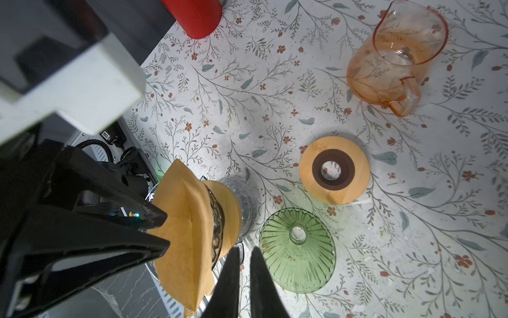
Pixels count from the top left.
fingertip distance (the wooden collar near (232, 217)): 14.3 cm.
